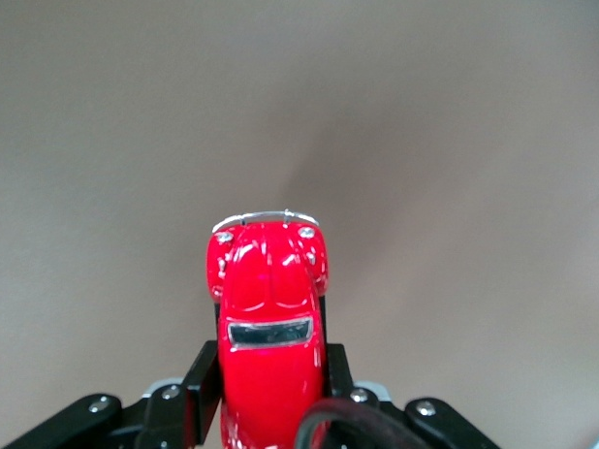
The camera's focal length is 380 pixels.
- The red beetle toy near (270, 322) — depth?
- Roughly 130 millimetres.
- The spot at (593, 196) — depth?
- Roughly 300 millimetres.
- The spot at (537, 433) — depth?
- Roughly 335 millimetres.
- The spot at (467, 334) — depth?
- Roughly 300 millimetres.
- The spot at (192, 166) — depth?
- Roughly 231 millimetres.
